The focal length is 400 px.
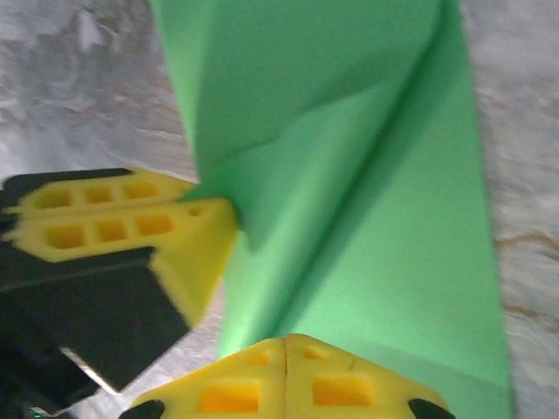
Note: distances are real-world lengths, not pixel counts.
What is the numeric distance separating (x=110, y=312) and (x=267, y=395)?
0.197 feet

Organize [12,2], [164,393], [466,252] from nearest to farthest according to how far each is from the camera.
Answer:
[164,393] < [466,252] < [12,2]

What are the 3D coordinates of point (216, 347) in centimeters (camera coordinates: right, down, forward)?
(-2.8, 6.1, 17.3)

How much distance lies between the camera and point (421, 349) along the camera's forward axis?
10.4 centimetres

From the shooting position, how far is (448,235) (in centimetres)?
9.1

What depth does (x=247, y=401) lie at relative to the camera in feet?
0.239

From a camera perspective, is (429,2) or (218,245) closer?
(429,2)

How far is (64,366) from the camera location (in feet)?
0.407

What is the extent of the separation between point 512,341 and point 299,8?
0.317 feet

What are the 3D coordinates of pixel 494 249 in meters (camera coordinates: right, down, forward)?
(0.047, 0.009, 0.085)

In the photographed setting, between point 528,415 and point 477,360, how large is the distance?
0.015m

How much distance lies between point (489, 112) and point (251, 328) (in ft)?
0.340

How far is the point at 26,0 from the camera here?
0.224 meters

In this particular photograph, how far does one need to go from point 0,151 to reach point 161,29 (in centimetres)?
27.6

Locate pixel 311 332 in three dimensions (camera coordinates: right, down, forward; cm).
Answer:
(1.0, 4.0, 12.8)

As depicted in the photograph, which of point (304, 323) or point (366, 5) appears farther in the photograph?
point (304, 323)

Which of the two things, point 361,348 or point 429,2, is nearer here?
point 429,2

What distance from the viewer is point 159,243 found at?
110 mm

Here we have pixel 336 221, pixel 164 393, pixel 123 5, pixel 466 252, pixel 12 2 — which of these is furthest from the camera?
pixel 12 2

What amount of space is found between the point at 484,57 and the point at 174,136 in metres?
0.114

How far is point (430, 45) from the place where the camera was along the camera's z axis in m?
0.084

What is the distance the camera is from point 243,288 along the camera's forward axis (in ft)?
0.463

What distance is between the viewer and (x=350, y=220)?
0.107 m
